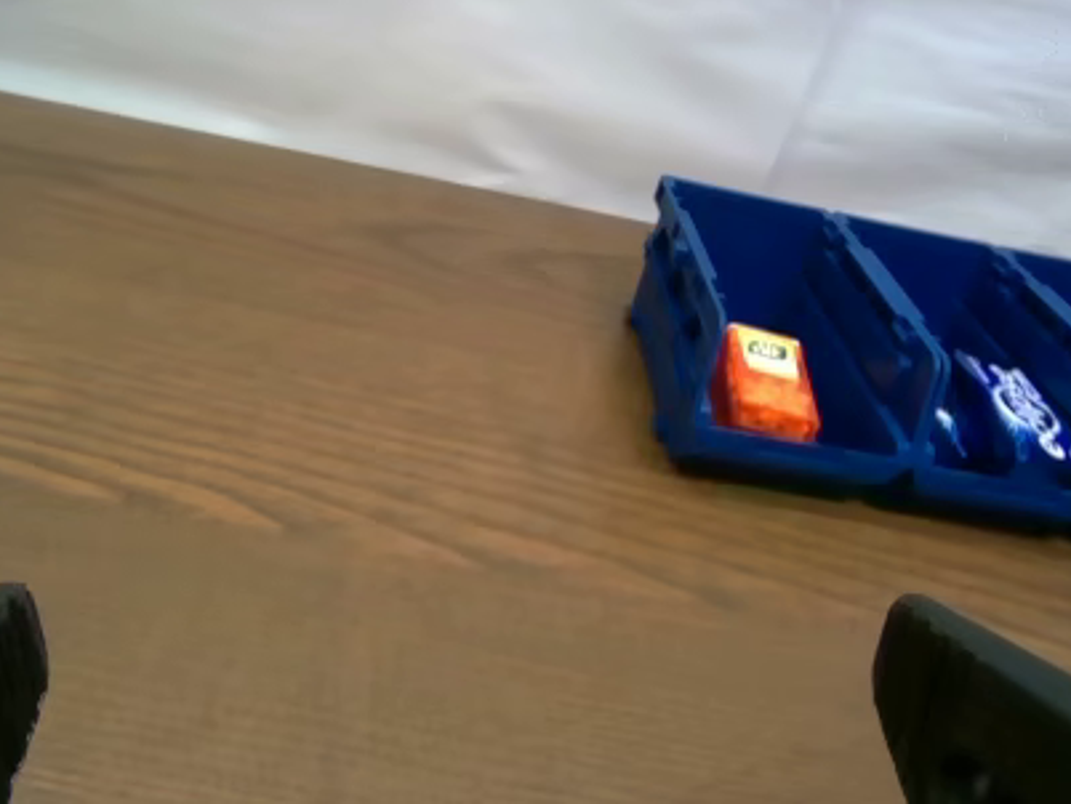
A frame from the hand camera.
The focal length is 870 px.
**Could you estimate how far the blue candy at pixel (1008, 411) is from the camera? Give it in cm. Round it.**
39 centimetres

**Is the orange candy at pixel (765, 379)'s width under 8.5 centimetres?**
yes

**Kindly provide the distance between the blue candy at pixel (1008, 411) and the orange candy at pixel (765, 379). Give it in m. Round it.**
0.11 metres

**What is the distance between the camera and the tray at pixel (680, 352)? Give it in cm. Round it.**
40 centimetres

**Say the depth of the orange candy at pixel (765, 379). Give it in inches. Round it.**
15 inches

